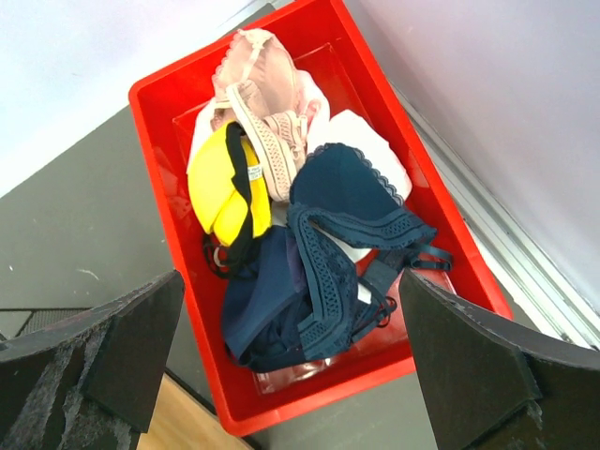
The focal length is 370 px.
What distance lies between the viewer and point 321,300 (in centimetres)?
29.9

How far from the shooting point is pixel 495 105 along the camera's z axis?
34.6cm

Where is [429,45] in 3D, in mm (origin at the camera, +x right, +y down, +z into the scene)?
(135, -190, 379)

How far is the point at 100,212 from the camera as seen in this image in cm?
53.1

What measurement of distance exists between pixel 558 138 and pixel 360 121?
0.19m

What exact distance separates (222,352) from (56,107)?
0.45m

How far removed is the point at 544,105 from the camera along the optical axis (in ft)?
0.96

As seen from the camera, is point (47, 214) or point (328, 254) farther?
point (47, 214)

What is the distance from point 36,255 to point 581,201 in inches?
26.72

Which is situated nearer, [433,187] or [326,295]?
[326,295]

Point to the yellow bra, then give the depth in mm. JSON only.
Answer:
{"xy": [225, 183], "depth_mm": 367}

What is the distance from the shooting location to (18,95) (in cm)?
49.7

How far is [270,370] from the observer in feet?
1.33

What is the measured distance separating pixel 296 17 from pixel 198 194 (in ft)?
0.84

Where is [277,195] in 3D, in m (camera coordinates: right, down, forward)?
(-0.023, -0.032, 0.364)

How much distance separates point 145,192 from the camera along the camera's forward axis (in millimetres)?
523

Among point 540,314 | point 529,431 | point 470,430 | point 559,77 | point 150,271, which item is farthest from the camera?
point 150,271

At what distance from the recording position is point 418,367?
0.418ft

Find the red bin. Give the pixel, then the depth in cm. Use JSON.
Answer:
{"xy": [320, 399], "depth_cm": 33.9}
